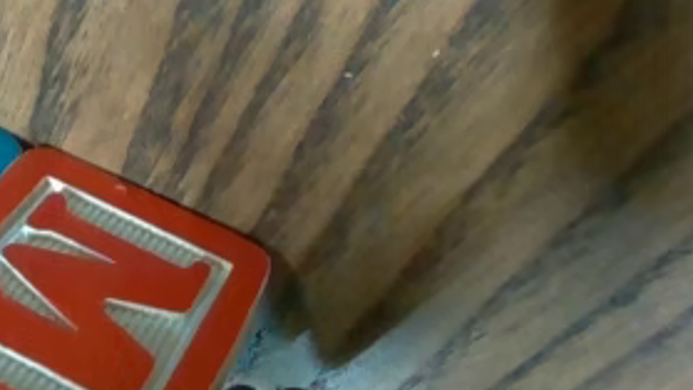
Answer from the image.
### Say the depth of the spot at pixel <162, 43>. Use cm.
around 7.3 cm

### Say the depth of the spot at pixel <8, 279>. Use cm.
around 7.6 cm

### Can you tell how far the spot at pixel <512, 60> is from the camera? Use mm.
around 66 mm

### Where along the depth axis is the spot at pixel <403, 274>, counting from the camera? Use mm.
around 85 mm

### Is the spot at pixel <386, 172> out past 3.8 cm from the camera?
yes

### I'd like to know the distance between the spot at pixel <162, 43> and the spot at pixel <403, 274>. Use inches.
around 1.3 in

